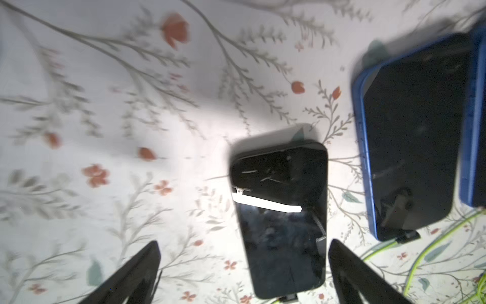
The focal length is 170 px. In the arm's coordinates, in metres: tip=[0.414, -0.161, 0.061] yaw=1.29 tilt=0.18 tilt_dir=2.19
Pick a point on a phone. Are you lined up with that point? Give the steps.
Phone: at (279, 176)
Where the gripper would land: (237, 207)
Offset right in the image: about 0.031 m
Offset up in the image: about 0.022 m
Image right, in the arm's axes = (cos(yaw), sin(yaw)) = (cos(1.29), sin(1.29)) = (0.277, 0.961)
Image up, in the arm's axes = (-sin(yaw), cos(yaw)) = (-0.961, 0.277)
Move = offset right * image right + offset up * image up = 0.031 * (0.277, 0.961) + 0.022 * (-0.961, 0.277) = (-0.013, 0.036) m
Target = tip + move = (0.414, -0.161) + (-0.013, 0.036) = (0.401, -0.125) m
Distance to move = sqrt((-0.013)^2 + 0.036^2) = 0.038 m
Lined up (within 0.02 m)? 0.038 >= 0.02, so no
